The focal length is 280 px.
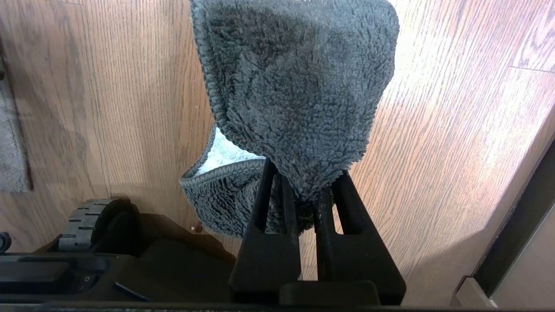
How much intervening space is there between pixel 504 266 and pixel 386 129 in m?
0.324

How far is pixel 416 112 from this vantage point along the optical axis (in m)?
0.423

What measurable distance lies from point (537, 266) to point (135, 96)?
2.206 feet

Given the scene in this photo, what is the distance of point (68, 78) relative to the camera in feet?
1.373

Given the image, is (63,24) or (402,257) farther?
(402,257)

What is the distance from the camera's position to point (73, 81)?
42.0 cm

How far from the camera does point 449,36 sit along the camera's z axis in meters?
0.383

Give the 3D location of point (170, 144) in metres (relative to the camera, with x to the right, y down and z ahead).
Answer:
(-0.176, -0.019, 0.453)

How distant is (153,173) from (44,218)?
9.85 inches

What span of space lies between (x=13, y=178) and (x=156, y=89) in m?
0.328

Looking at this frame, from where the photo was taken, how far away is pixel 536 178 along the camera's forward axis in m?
0.453

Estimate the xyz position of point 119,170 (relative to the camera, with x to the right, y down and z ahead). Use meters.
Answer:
(-0.272, 0.024, 0.476)

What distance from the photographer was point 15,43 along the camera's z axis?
40.1cm

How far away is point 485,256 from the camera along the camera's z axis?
1.696 feet

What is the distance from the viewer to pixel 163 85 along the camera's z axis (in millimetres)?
417

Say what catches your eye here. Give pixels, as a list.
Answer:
- dark grey cloth (299, 86)

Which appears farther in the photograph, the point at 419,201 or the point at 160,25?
the point at 419,201
